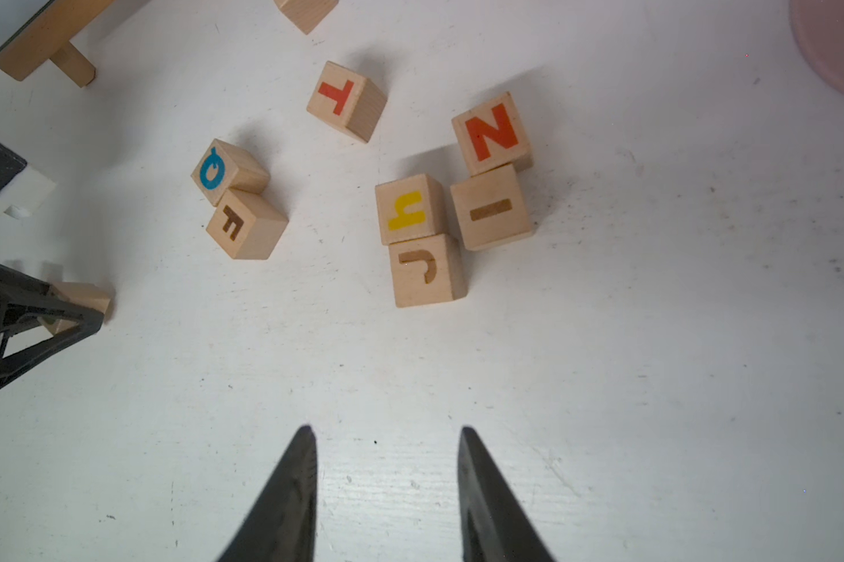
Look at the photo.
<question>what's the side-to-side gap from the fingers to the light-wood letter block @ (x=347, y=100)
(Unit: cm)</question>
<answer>left: 2.3</answer>
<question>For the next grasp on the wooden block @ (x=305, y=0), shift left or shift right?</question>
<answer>left</answer>
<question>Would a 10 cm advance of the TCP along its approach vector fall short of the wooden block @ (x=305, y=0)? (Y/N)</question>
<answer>Y</answer>
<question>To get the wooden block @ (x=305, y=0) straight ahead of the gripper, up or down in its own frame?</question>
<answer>up</answer>
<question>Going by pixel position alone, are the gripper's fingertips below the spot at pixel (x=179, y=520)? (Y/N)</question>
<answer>N</answer>
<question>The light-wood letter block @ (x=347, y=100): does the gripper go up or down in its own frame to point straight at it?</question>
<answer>up</answer>
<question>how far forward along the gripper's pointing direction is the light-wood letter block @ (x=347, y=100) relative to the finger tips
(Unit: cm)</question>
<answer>15.3</answer>
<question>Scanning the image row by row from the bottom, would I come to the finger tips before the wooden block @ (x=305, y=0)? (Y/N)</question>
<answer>Y</answer>
